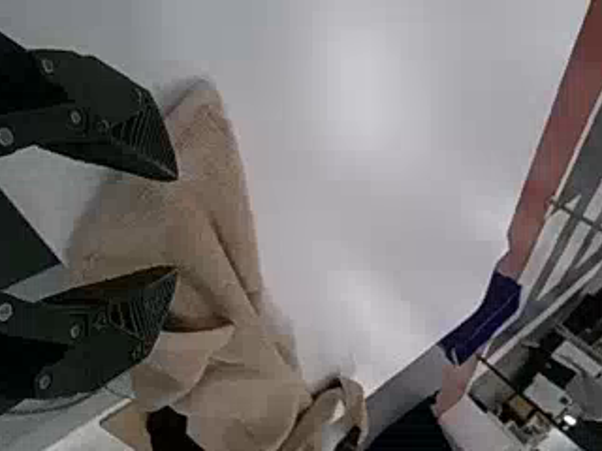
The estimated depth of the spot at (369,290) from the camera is 563 millimeters.
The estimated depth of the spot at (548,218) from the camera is 3586 millimeters.
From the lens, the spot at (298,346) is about 536 millimeters away.
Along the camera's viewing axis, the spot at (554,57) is 482 millimeters out.
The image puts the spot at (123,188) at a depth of 281 millimeters.
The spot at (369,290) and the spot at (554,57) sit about 376 millimeters from each other.
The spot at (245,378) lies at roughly 487 millimeters from the camera.
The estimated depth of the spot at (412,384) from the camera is 4280 millimeters.
